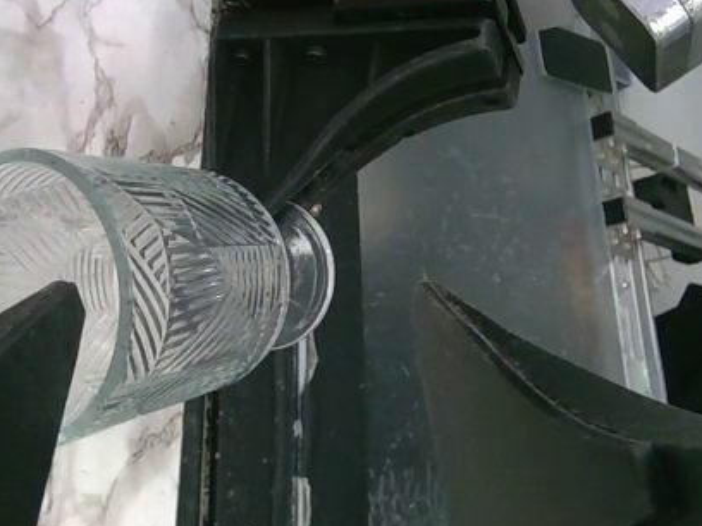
Q1. Looking at this photo, what's the depth of the spot at pixel 616,435 in centimeters?
A1. 7.2 centimetres

Q2. Looking at this photo, what's the depth of the spot at pixel 529,464 in centimeters?
A2. 8.8 centimetres

Q3. Looking at this photo, what's the depth of the spot at pixel 90,179 in centimeters?
A3. 14.0 centimetres

Q4. Looking at this photo, what's the depth of the spot at pixel 238,146 in centimeters?
A4. 23.9 centimetres

Q5. Looking at this photo, what's the depth of the spot at pixel 451,109 in centimeters?
A5. 23.6 centimetres

Q6. Looking at this photo, what's the depth of the spot at pixel 295,368 in centimeters?
A6. 47.2 centimetres

Q7. Please compute the straight-line distance between the spot at pixel 444,203 and the spot at pixel 451,109. Report lengths in centimeters.
A7. 39.2 centimetres

